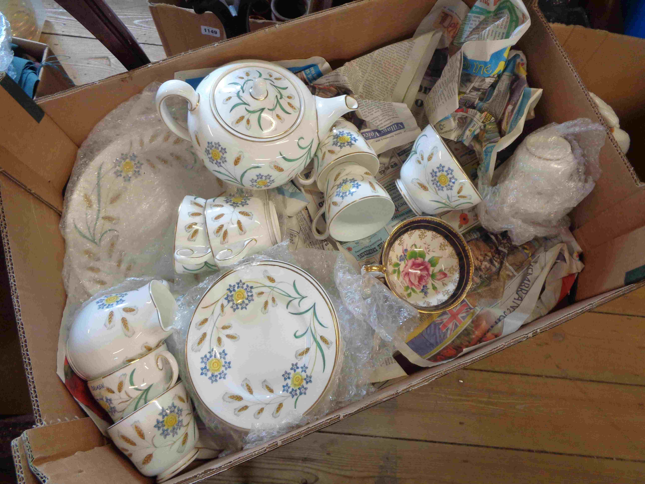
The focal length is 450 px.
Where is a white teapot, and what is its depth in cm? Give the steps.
Location: (253, 121)
Opposite edges: (158, 110), (355, 108)
Apparent span = √((355 - 158)² + (110 - 108)²) = 197 px
Actual span ≈ 22.0 cm
Distance from the camera = focal length · actual span / apparent span = 450 · 22.0 / 197 = 50.3 cm
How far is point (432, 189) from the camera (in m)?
0.59
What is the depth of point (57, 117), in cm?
56.9
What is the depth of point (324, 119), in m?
0.52
